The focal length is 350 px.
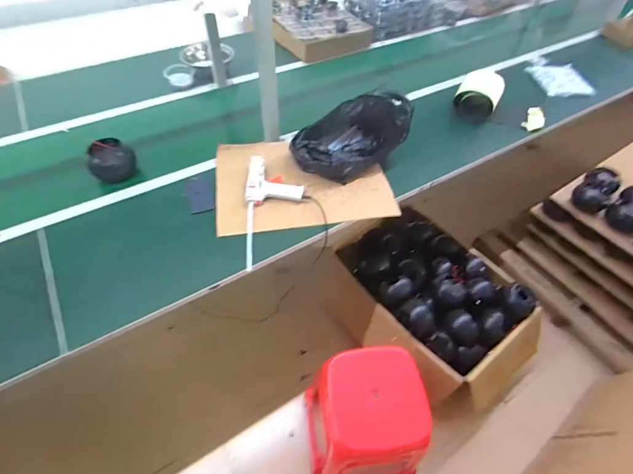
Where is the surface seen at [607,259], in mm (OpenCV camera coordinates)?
(1207, 93, 1472)

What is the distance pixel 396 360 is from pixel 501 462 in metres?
1.25

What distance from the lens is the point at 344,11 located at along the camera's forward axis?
1.72m

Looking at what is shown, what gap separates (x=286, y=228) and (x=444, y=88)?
0.84 m

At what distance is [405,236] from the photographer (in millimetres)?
1540

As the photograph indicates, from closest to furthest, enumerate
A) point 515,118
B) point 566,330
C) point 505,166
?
point 515,118
point 566,330
point 505,166

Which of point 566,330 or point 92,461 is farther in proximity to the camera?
point 566,330

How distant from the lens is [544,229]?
1.63m

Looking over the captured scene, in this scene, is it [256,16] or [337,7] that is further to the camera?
[337,7]

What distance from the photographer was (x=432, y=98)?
50.57 inches

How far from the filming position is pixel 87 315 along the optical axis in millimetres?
962

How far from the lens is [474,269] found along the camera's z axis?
53.97 inches

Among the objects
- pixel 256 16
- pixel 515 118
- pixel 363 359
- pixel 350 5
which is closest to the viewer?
pixel 256 16

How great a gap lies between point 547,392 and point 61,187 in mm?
2226

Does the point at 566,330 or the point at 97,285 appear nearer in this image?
the point at 97,285

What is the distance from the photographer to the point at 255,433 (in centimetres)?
132.8

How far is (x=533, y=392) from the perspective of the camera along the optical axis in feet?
5.49

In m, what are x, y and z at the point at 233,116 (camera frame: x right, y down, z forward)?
(-0.346, -0.502, 1.475)

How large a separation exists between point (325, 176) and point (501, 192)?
156.1 centimetres

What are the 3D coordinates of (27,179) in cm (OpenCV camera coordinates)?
(-102.3, -20.3, 125.5)

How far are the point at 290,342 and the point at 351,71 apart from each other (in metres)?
1.33

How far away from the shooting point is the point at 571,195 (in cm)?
146.0

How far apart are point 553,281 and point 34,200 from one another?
2215mm
